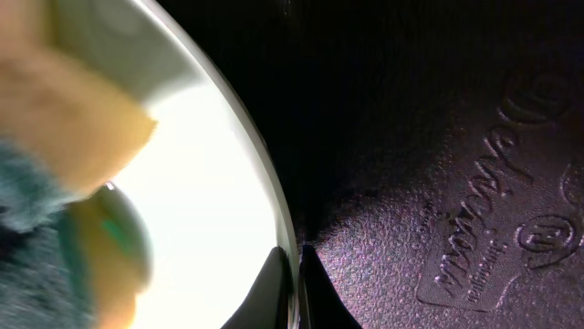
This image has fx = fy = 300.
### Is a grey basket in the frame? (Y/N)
N

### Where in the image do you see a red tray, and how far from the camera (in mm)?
The camera can't see the red tray from here.

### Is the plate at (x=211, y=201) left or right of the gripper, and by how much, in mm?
25 millimeters left

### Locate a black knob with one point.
I don't see the black knob anywhere in the frame.

